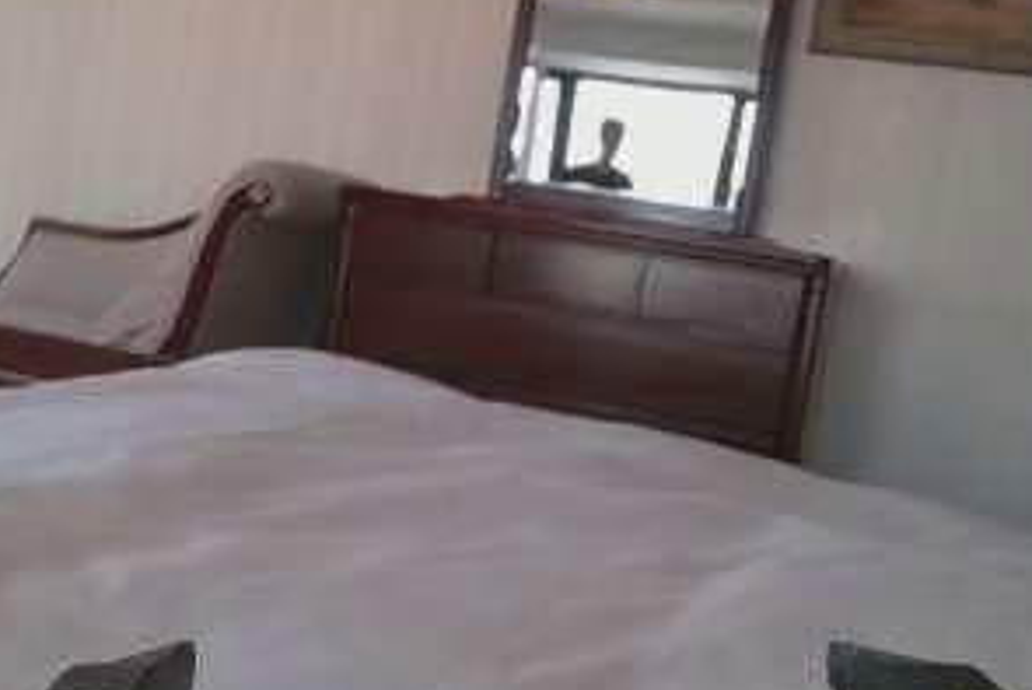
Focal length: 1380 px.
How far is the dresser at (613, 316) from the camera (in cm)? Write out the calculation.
Actual size ≈ 114.4 cm
Edge pixels: (341, 258), (820, 360)
Apparent size = √((820 − 341)² + (360 − 258)²) = 490 px
Distance = focal length × actual size ÷ apparent size = 1380 × 114.4 ÷ 490 = 322.2 cm
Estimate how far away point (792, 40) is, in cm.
341.5
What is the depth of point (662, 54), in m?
3.496
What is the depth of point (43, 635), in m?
0.587
